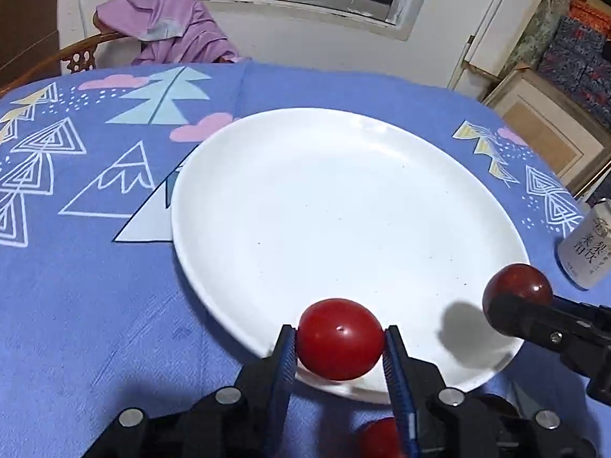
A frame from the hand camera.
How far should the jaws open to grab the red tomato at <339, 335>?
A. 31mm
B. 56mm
A
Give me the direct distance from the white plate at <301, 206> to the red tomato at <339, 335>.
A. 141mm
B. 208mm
A
